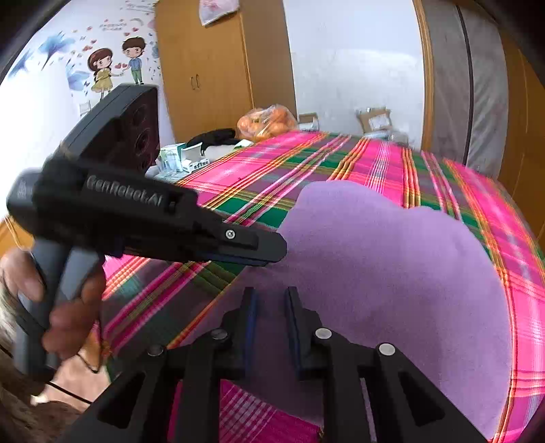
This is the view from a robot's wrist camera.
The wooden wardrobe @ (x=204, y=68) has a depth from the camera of 92.3 centimetres.
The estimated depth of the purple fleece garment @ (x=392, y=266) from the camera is 13.3 centimetres.
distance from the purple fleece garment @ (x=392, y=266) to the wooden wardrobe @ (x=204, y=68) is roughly 141.5 centimetres
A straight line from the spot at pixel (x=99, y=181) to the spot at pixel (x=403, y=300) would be 17.5 centimetres long.
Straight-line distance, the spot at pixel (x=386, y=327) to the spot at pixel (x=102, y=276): 17.0 centimetres.
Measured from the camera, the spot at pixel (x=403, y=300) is 11.4 centimetres away.
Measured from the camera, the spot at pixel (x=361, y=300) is 12.1 centimetres away.
